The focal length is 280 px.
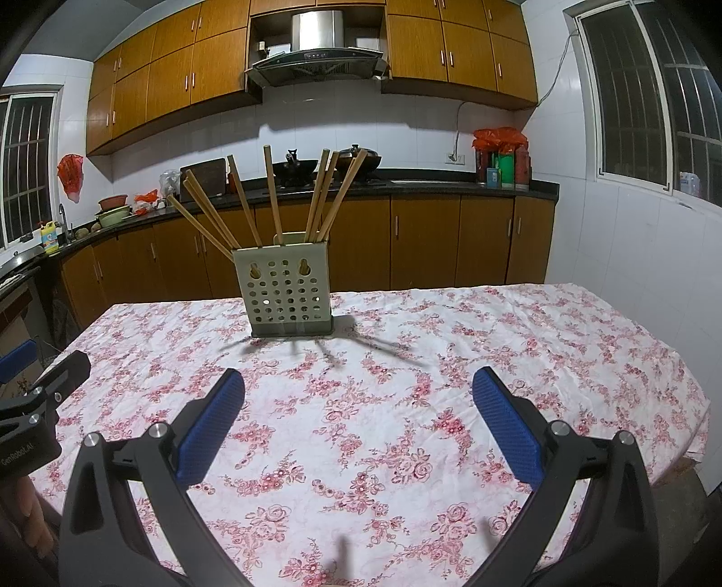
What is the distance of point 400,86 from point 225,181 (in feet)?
4.759

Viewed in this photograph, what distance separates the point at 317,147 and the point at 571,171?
1.782 meters

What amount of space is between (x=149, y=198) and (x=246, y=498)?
2.487m

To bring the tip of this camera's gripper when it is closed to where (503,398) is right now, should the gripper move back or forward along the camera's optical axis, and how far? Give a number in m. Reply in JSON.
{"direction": "back", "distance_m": 0.040}

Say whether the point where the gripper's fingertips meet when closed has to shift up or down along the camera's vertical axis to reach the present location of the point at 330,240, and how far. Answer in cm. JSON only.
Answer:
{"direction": "up", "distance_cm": 34.0}

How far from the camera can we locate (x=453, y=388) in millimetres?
300

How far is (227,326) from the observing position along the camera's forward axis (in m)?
0.440

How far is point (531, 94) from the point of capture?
132.3 cm

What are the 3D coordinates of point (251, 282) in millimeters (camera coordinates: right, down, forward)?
(-155, -18, 377)

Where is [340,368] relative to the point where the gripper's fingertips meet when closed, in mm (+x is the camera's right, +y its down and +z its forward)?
(-26, 58, 218)

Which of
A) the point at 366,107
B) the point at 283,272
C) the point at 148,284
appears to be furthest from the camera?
the point at 366,107

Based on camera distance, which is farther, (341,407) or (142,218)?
(142,218)

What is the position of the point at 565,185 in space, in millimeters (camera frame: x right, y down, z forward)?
(1361, -718, 1350)

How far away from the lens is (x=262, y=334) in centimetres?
41.5

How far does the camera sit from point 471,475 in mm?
195

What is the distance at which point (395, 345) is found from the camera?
391 mm

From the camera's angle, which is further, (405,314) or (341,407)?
(405,314)

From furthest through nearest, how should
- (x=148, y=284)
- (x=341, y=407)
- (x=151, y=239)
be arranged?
(x=148, y=284), (x=151, y=239), (x=341, y=407)

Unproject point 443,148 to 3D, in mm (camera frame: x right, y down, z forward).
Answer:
(643, -1120, 1847)

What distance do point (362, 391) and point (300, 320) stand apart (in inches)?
6.09

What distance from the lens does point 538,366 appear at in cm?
31.4

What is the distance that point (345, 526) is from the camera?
0.530ft

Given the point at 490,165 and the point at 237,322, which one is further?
the point at 490,165

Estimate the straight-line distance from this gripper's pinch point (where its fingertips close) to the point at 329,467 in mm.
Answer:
150

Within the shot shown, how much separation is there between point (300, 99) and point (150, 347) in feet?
6.529

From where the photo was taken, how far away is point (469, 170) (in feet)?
6.297

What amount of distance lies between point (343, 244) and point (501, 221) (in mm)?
993
